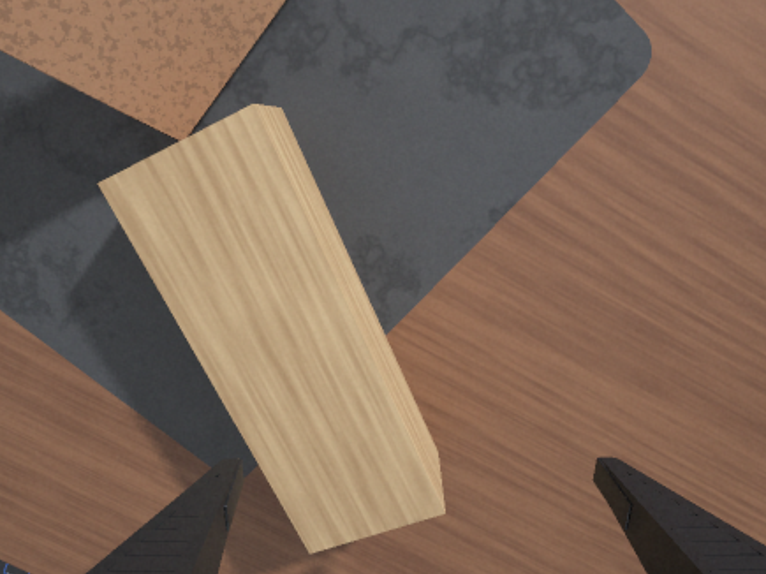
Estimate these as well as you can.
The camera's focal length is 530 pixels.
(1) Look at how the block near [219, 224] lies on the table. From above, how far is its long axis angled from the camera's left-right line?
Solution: About 67°
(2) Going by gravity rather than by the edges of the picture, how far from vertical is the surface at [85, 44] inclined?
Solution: About 37°
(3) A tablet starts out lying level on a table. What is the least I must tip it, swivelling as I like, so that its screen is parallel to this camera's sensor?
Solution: About 17°
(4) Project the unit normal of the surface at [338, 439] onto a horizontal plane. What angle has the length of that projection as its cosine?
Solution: About 90°
